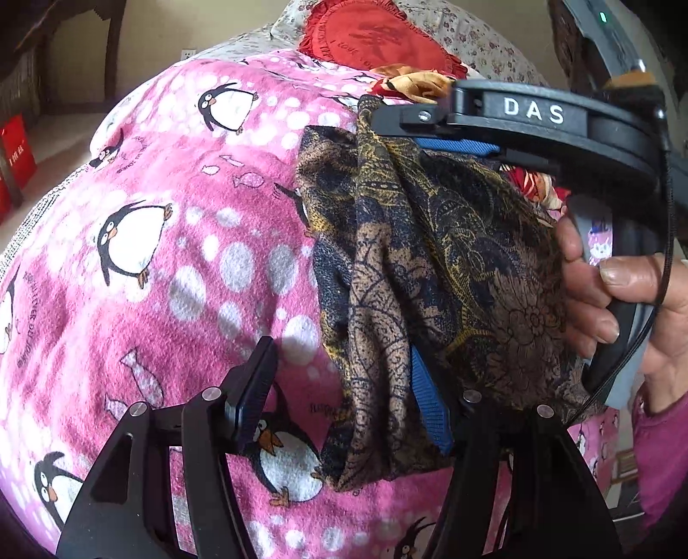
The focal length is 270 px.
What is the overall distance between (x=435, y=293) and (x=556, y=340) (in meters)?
0.20

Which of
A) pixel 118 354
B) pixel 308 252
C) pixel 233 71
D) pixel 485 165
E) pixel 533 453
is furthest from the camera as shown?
pixel 485 165

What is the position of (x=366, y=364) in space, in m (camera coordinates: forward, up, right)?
(0.099, -0.032, 0.010)

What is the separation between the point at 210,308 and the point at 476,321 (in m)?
0.15

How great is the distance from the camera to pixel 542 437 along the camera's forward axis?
0.05 m

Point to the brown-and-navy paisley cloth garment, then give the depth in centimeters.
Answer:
(431, 267), 12.6 centimeters

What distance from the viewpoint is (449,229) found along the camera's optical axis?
16.7 cm

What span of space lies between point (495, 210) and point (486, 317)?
0.334 ft

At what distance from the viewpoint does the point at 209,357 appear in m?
0.10

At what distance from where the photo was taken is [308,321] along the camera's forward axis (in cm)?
12.8

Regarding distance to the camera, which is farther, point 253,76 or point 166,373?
point 253,76

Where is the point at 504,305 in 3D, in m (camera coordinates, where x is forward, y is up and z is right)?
(0.180, -0.019, 0.129)

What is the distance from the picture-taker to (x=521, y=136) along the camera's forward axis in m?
0.07

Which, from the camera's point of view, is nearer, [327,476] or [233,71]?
[327,476]

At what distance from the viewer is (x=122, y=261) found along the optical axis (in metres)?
0.10

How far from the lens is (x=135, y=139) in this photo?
0.14m

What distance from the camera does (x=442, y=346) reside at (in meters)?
0.13

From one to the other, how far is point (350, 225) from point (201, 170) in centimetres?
9.8
